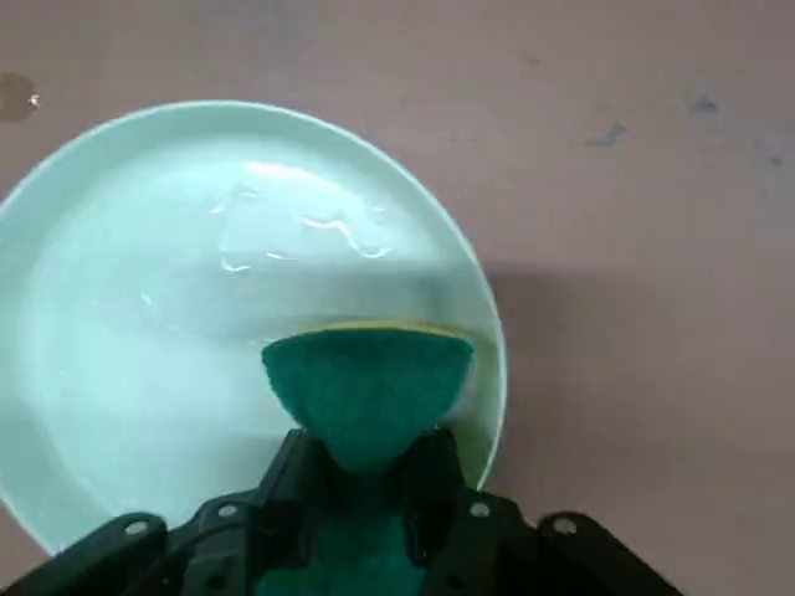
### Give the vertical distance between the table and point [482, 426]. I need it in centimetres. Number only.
1.7

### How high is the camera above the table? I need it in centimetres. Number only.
17.2

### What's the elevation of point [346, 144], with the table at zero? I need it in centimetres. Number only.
1.7

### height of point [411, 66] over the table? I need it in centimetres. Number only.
0.0

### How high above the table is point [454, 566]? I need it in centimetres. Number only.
9.7

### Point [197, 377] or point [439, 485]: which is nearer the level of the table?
point [197, 377]

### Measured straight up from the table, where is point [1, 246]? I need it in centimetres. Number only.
1.7

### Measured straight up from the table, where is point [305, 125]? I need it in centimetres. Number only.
1.7

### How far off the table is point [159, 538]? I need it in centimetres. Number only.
8.7

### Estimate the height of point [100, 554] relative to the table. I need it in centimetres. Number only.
9.5

